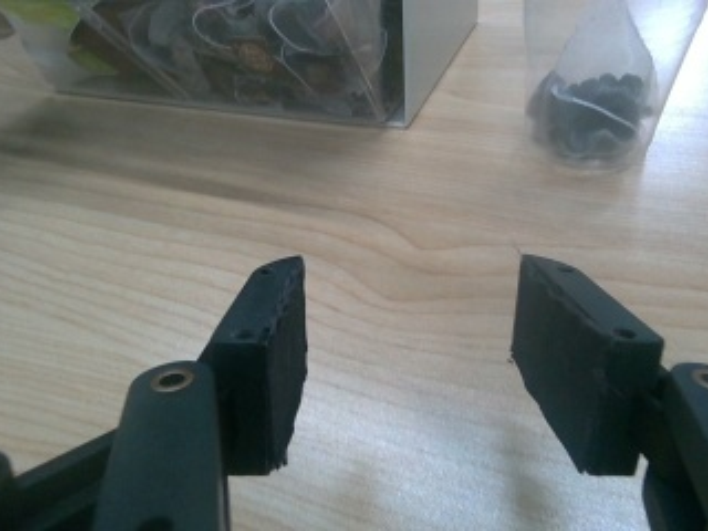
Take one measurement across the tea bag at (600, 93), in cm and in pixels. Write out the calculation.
Physical span ~ 5.0 cm
Edges: (562, 156), (639, 32)
Span in the image = sqrt((639 - 562)**2 + (156 - 32)**2) = 146 px
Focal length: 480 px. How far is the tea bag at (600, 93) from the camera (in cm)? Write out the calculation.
Distance from the camera = focal length * physical span / span in the image = 480 * 5.0 / 146 = 16.4 cm
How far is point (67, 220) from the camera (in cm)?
22.2
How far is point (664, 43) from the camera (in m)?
0.16
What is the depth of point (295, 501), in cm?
12.2
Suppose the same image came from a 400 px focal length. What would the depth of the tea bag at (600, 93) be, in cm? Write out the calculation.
Distance from the camera = focal length * physical span / span in the image = 400 * 5.0 / 146 = 13.7 cm
